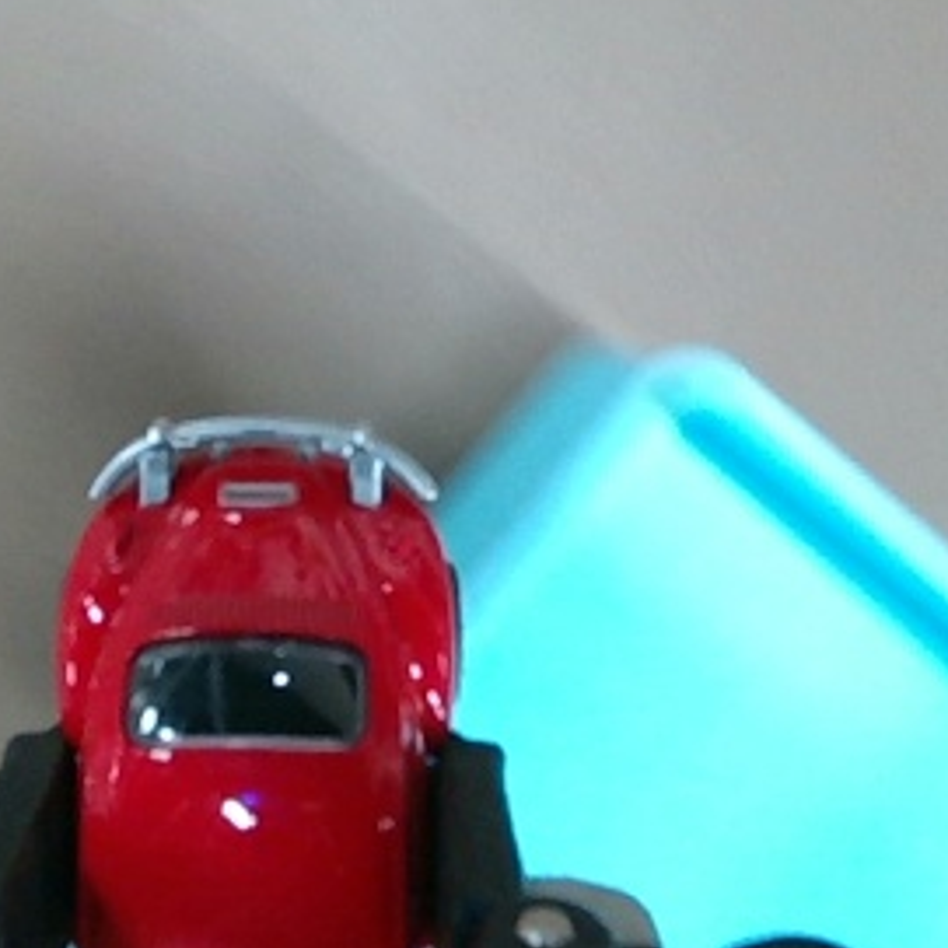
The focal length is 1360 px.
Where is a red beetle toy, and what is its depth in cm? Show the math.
Location: (253, 788)
Endpoints: (78, 792), (428, 792)
Apparent size = 428 - 78 = 350 px
Actual size ≈ 3.6 cm
Depth = focal length × actual size / apparent size = 1360 × 3.6 / 350 = 14.0 cm
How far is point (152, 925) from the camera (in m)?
0.135
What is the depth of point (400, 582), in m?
0.154
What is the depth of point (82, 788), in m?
0.142
